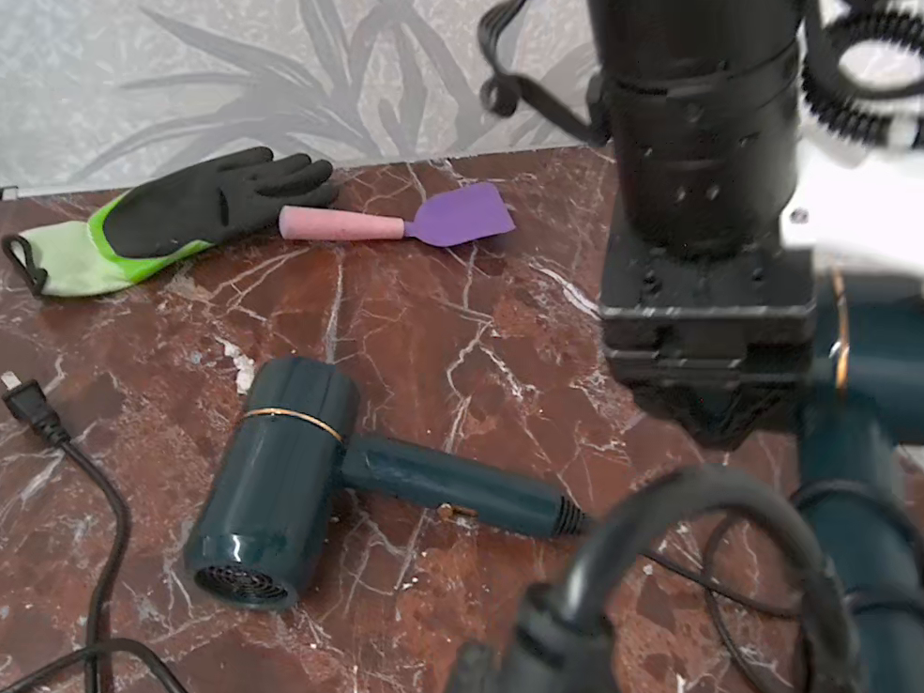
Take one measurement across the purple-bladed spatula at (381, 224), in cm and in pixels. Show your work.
Actual size ≈ 19.7 cm
Opposite edges: (282, 237), (507, 209)
Size in pixels = √((507 - 282)² + (237 - 209)²) = 227 px
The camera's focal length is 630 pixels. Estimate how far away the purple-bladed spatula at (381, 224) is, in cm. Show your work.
Depth = focal length × actual size / size in pixels = 630 × 19.7 / 227 = 54.7 cm
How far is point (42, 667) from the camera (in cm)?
30.3
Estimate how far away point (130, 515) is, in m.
0.364
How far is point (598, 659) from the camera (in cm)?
6.6
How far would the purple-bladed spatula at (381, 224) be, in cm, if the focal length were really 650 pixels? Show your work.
Depth = focal length × actual size / size in pixels = 650 × 19.7 / 227 = 56.4 cm
